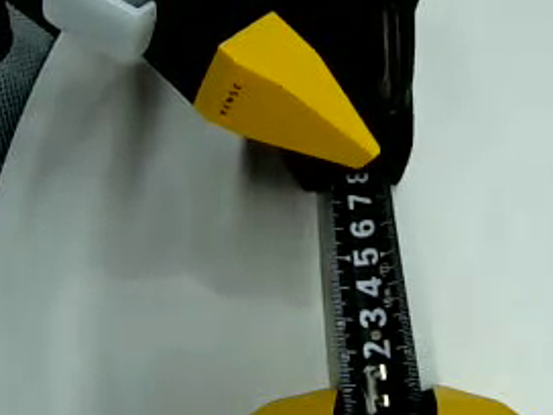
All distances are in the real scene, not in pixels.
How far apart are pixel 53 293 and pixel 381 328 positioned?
14.2 cm

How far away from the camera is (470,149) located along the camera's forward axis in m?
0.151

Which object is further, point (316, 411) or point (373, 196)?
point (373, 196)

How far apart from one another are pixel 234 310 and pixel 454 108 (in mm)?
116

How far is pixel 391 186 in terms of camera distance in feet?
0.494

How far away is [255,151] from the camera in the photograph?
18.0cm

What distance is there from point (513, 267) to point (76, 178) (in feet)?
0.646

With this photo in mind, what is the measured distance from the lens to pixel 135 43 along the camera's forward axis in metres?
0.100

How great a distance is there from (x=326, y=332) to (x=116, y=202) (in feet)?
0.357

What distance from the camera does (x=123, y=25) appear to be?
0.313ft

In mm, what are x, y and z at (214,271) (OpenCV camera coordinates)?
(-24, 24, 160)

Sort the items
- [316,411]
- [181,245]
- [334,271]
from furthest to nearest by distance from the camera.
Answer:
1. [181,245]
2. [334,271]
3. [316,411]

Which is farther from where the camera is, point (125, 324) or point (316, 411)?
point (125, 324)

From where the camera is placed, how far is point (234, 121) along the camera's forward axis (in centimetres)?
11.5

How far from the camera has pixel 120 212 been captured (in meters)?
0.183

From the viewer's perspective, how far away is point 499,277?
130mm

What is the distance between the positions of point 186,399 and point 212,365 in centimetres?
1.7

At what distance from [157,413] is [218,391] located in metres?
0.027

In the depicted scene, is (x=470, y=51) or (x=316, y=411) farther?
(x=470, y=51)

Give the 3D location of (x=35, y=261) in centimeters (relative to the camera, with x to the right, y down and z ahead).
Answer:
(-11.8, 2.7, 18.4)

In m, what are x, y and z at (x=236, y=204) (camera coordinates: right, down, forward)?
(-0.016, -0.001, 0.170)

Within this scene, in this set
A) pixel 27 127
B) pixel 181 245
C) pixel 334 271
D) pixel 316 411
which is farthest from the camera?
pixel 27 127

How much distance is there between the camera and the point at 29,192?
0.205 m
